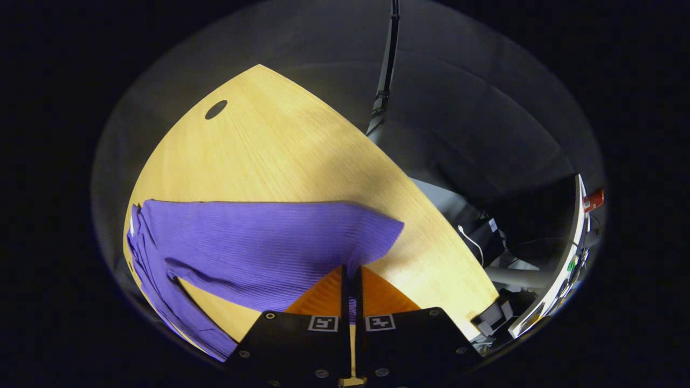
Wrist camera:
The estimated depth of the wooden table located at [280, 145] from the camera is 6 in.
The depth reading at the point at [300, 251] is 5 in.
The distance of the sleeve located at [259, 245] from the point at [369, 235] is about 4 in.
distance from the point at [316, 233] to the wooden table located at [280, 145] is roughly 4 in
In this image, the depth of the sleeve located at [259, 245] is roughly 5 in.
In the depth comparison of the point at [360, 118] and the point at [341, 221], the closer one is the point at [341, 221].
